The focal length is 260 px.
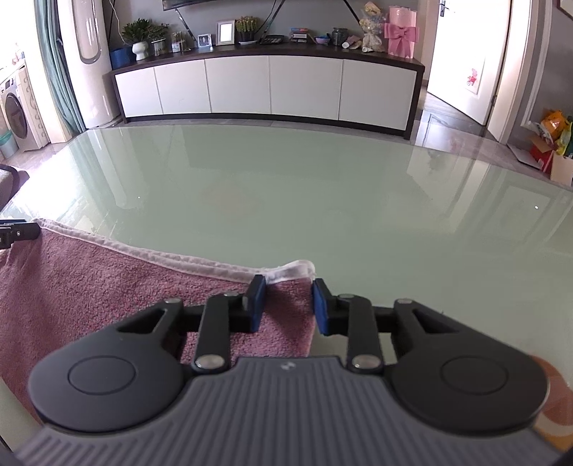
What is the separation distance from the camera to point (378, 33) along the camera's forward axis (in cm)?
116.7

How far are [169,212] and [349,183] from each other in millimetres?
158

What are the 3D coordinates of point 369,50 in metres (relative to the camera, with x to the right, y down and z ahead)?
(0.451, -0.956, 1.208)

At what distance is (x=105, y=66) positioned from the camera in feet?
4.627

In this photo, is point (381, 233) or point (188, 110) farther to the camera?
point (188, 110)

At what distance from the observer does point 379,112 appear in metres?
1.317

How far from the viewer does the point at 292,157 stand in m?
0.265

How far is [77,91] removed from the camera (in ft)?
4.561

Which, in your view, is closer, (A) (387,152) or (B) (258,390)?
(B) (258,390)

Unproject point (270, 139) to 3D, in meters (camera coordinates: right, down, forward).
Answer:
(-0.019, -0.094, 0.291)

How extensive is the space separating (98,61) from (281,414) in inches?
89.33

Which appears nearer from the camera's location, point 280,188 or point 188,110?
point 280,188

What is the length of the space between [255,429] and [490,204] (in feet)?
0.926

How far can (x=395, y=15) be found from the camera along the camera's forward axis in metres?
1.041

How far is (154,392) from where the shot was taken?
45mm

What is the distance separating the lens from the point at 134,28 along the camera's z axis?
1.324 m

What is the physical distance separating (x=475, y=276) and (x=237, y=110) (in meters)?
1.579
